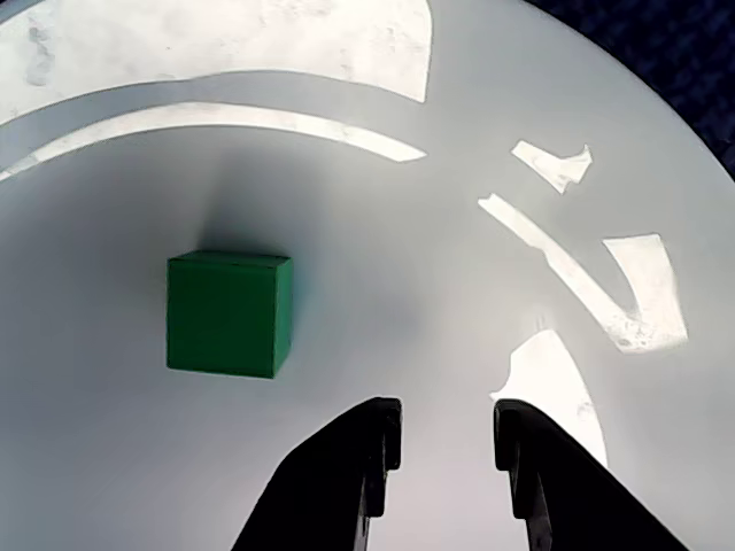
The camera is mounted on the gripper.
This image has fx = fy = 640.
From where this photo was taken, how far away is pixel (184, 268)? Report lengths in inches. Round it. Close to 4 inches.
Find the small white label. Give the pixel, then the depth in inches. I don't see the small white label anywhere in the frame.
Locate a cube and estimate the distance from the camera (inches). (227, 313), 4 inches
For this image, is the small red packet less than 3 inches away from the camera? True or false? The camera can't see the small red packet from here.
